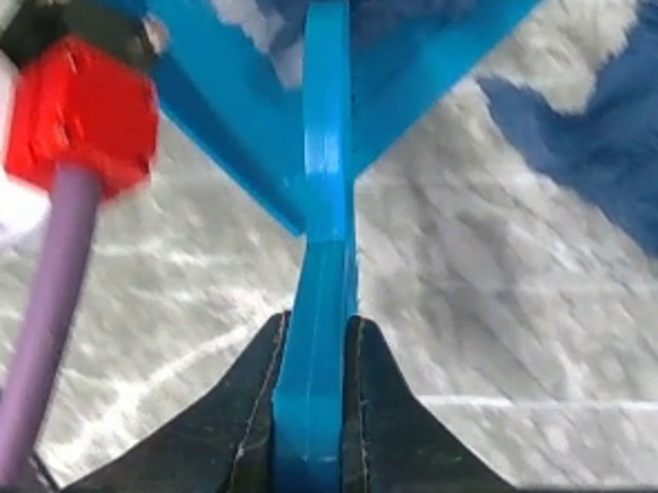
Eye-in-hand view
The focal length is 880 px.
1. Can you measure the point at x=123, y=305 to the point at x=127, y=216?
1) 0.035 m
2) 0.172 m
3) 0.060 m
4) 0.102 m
1
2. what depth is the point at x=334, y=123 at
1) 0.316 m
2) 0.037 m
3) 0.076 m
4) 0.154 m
4
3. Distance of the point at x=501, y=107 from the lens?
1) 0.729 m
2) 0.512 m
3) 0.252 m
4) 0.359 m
3
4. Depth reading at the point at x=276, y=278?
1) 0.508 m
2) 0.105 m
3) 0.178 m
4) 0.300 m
4
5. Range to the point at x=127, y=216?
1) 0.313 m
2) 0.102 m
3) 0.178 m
1
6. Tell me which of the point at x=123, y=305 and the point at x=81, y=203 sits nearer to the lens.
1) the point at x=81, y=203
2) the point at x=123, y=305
1
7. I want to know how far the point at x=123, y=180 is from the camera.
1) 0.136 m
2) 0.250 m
1
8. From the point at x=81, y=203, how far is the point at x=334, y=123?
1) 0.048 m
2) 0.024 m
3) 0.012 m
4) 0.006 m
1
